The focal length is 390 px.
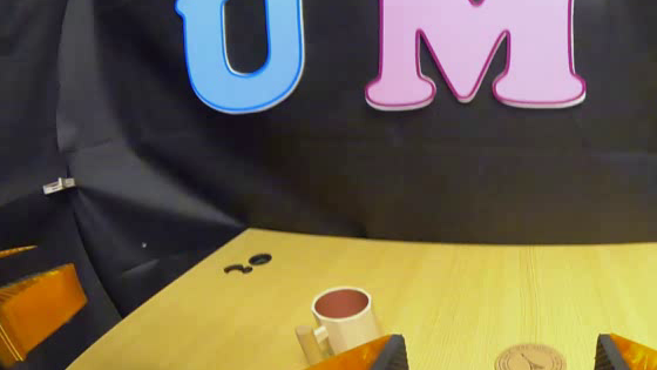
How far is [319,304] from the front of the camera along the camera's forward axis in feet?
1.52

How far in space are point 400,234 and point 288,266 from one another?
9.87 inches

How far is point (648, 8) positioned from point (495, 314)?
23.96 inches

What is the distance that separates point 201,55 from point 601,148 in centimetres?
79.3

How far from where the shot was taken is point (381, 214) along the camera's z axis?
0.76m

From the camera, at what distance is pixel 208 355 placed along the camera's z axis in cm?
52.7

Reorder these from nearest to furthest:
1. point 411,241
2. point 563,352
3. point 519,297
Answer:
point 563,352
point 519,297
point 411,241

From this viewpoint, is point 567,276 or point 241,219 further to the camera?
point 241,219

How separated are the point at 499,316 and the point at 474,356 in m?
0.10

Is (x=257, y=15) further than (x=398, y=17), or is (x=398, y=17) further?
(x=257, y=15)

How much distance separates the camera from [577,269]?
539 millimetres

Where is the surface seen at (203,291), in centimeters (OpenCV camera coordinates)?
(-27.9, 23.5, 72.6)

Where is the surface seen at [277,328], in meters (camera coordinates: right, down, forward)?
(-0.104, 0.255, 0.580)

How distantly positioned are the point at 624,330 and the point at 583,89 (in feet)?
1.41

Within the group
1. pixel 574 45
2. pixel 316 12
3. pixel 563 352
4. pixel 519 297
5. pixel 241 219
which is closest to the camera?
pixel 563 352

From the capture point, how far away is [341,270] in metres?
0.73

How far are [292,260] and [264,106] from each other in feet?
1.16

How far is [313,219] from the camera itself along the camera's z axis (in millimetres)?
852

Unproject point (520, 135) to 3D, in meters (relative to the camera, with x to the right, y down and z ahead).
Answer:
(0.307, -0.093, 0.549)

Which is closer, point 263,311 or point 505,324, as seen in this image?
point 505,324

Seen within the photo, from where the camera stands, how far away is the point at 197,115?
0.81m

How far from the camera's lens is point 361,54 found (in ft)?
1.96

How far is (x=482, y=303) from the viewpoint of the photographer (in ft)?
1.74
